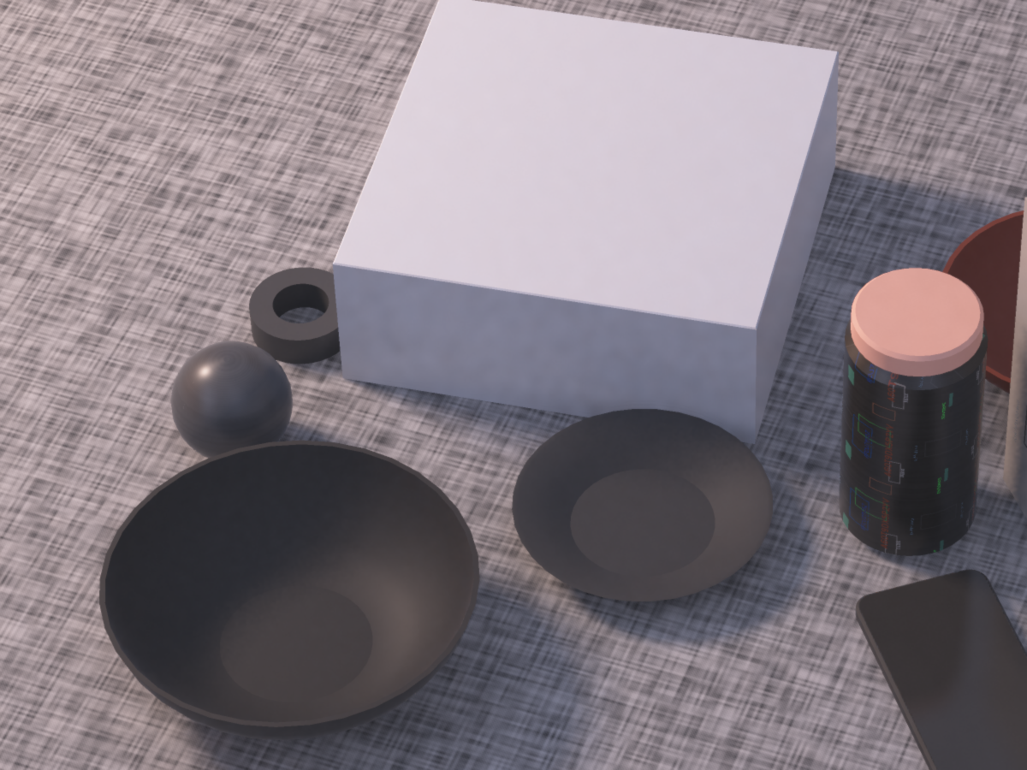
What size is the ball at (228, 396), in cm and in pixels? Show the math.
Physical span ~ 6.5 cm
Endpoints: (172, 410), (289, 381)
Span in pixels = sqrt((289 - 172)**2 + (410 - 381)**2) = 121 px
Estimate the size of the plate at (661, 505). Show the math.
Physical span ~ 14.0 cm
Endpoints: (512, 505), (772, 505)
Span in pixels = 772 - 512 = 260 px
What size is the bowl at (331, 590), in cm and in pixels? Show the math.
Physical span ~ 19.6 cm
Endpoints: (99, 590), (477, 590)
Span in pixels = 477 - 99 = 378 px
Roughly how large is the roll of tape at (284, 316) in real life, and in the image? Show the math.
Physical span ~ 4.8 cm
Endpoints: (251, 320), (336, 312)
Span in pixels = sqrt((336 - 251)**2 + (320 - 312)**2) = 85 px
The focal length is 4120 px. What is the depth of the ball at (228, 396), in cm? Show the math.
Depth = focal length * physical span / span in pixels = 4120 * 6.5 / 121 = 221.3 cm
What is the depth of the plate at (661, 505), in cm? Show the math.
Depth = focal length * physical span / span in pixels = 4120 * 14.0 / 260 = 221.8 cm
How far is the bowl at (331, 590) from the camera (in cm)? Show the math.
Depth = focal length * physical span / span in pixels = 4120 * 19.6 / 378 = 213.6 cm
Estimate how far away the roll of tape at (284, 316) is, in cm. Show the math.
Depth = focal length * physical span / span in pixels = 4120 * 4.8 / 85 = 232.7 cm
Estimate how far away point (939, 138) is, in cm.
243.6
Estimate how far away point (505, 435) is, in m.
2.28
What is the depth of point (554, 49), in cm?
236.5
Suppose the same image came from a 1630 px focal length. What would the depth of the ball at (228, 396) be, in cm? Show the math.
Depth = focal length * physical span / span in pixels = 1630 * 6.5 / 121 = 87.6 cm
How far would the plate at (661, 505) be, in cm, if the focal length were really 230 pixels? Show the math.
Depth = focal length * physical span / span in pixels = 230 * 14.0 / 260 = 12.4 cm
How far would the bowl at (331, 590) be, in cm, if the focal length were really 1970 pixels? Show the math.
Depth = focal length * physical span / span in pixels = 1970 * 19.6 / 378 = 102.1 cm
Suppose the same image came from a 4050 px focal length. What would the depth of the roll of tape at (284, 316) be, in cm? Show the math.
Depth = focal length * physical span / span in pixels = 4050 * 4.8 / 85 = 228.7 cm
